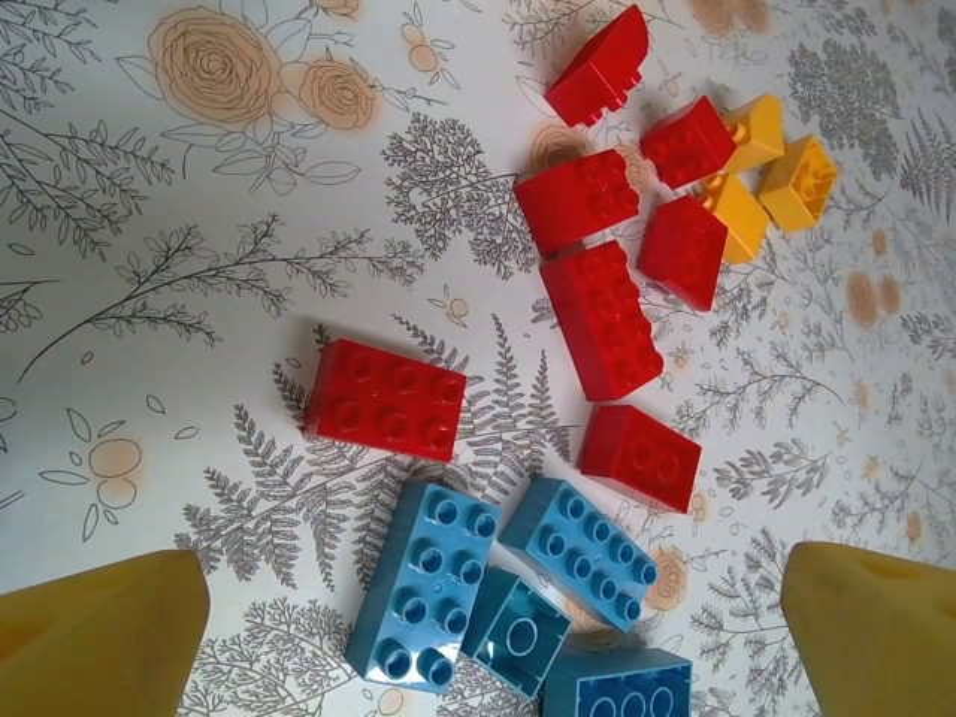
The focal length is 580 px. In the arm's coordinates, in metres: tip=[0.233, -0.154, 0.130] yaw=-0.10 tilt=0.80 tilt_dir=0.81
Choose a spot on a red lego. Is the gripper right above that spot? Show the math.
Red lego: at (380, 399)
Spot straight below the gripper: (304, 512)
Offset right in the image ≈ 0.018 m
Offset up in the image ≈ 0.036 m
Image right, in the arm's axes = (cos(yaw), sin(yaw)) = (cos(-0.10), sin(-0.10)) = (0.995, -0.100)
Image up, in the arm's axes = (-sin(yaw), cos(yaw)) = (0.100, 0.995)
Move = offset right * image right + offset up * image up = 0.018 * (0.995, -0.100) + 0.036 * (0.100, 0.995) = (0.022, 0.034) m
Goal = tip + move = (0.233, -0.154) + (0.022, 0.034) = (0.255, -0.120) m
Distance to move = sqrt(0.022^2 + 0.034^2) = 0.040 m
Lined up (within 0.02 m)? 0.040 >= 0.02, so no
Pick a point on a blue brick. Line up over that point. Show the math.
Blue brick: at (410, 628)
Spot straight below the gripper: (304, 512)
Offset right in the image ≈ 0.030 m
Offset up in the image ≈ -0.037 m
Image right, in the arm's axes = (cos(yaw), sin(yaw)) = (cos(-0.10), sin(-0.10)) = (0.995, -0.100)
Image up, in the arm's axes = (-sin(yaw), cos(yaw)) = (0.100, 0.995)
Move = offset right * image right + offset up * image up = 0.030 * (0.995, -0.100) + (-0.037) * (0.100, 0.995) = (0.026, -0.040) m
Goal = tip + move = (0.233, -0.154) + (0.026, -0.040) = (0.259, -0.194) m
Distance to move = sqrt(0.026^2 + (-0.040)^2) = 0.048 m
Lined up before the move (within 0.02 m)? 0.048 >= 0.02, so no
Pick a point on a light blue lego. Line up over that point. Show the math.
Light blue lego: at (516, 634)
Spot straight below the gripper: (304, 512)
Offset right in the image ≈ 0.073 m
Offset up in the image ≈ -0.047 m
Image right, in the arm's axes = (cos(yaw), sin(yaw)) = (cos(-0.10), sin(-0.10)) = (0.995, -0.100)
Image up, in the arm's axes = (-sin(yaw), cos(yaw)) = (0.100, 0.995)
Move = offset right * image right + offset up * image up = 0.073 * (0.995, -0.100) + (-0.047) * (0.100, 0.995) = (0.068, -0.054) m
Goal = tip + move = (0.233, -0.154) + (0.068, -0.054) = (0.301, -0.208) m
Distance to move = sqrt(0.068^2 + (-0.054)^2) = 0.087 m
Lined up before the move (within 0.02 m)? 0.087 >= 0.02, so no
